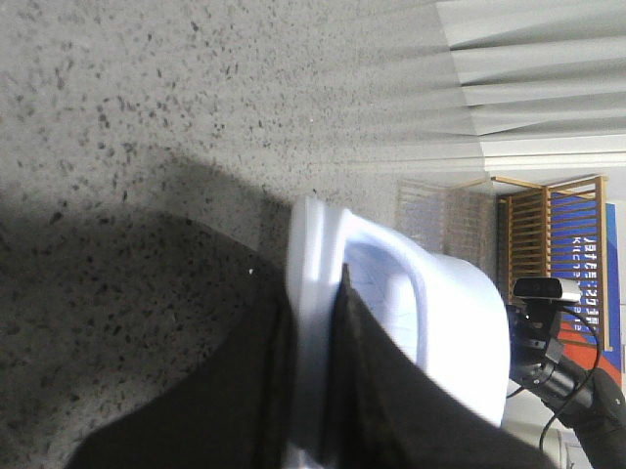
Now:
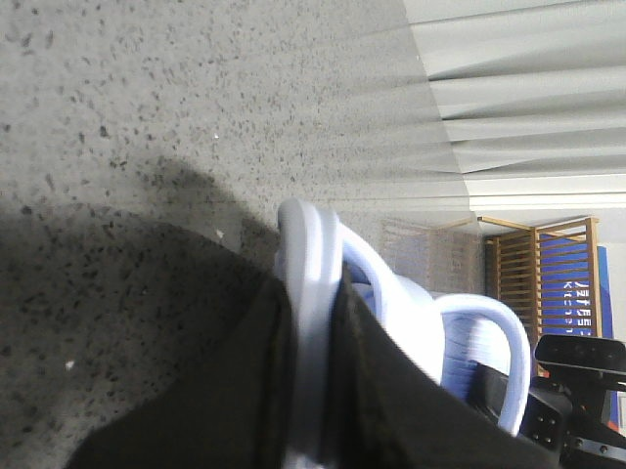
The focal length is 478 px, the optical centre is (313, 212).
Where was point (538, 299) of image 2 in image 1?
[547, 254]
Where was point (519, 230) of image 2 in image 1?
[531, 188]
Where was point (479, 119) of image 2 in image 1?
[496, 85]
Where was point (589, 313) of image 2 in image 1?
[595, 266]
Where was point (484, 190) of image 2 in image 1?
[499, 150]
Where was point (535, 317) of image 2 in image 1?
[544, 271]
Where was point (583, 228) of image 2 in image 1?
[593, 186]
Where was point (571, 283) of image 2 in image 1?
[580, 239]
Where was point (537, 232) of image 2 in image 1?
[548, 190]
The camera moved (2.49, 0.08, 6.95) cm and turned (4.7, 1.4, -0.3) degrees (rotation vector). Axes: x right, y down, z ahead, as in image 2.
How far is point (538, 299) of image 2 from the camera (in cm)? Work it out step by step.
Same point in image 1: (547, 254)
Lens distortion: small
Corrected for the turn = (547, 254) rotated by (-4.7, -1.4, 0.3) degrees = (535, 294)
Disparity in y = 294 - 299 = -5 px, too small to triangulate
Depth by eye ≈ 123.4 cm
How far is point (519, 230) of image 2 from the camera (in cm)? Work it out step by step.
Same point in image 1: (531, 188)
Lens distortion: small
Corrected for the turn = (531, 188) rotated by (-4.7, -1.4, 0.3) degrees = (517, 228)
Disparity in x = 517 - 519 = -2 px, too small to triangulate
Depth by eye ≈ 131.3 cm
